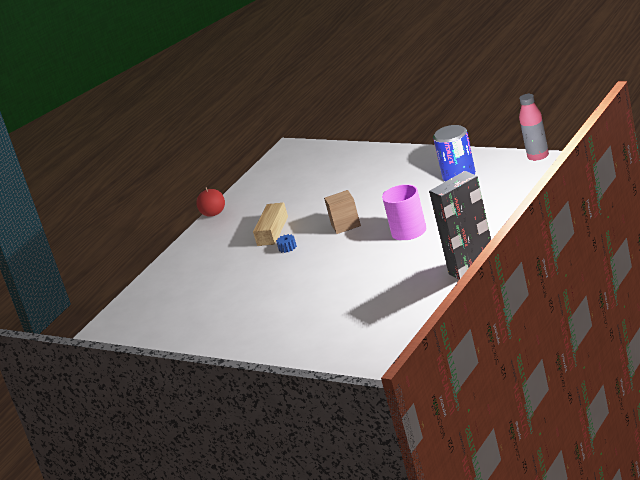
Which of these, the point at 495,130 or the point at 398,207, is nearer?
the point at 398,207

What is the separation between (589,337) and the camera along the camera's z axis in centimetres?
348.1

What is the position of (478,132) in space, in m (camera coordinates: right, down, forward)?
(0.536, -0.364, 5.772)

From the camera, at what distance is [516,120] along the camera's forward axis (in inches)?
227.63

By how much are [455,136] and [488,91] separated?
2.419 meters

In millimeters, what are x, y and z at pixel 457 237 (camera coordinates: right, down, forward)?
(267, -5, 3313)

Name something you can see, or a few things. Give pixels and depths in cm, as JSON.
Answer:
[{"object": "bottle", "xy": [532, 129], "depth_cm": 366.5}, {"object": "can", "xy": [453, 151], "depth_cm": 365.4}]

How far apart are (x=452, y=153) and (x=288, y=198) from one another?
0.405 m

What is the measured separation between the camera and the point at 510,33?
21.055 ft

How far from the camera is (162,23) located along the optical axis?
7083 millimetres

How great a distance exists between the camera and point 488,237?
11.018 ft

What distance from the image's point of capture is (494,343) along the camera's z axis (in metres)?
3.121

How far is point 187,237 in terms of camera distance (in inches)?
148.92

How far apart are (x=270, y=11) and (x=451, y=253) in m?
4.029

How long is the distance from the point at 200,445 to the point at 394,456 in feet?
1.421

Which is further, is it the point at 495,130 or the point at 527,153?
the point at 495,130

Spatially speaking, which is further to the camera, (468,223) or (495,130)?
(495,130)

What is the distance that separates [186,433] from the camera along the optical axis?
10.396ft
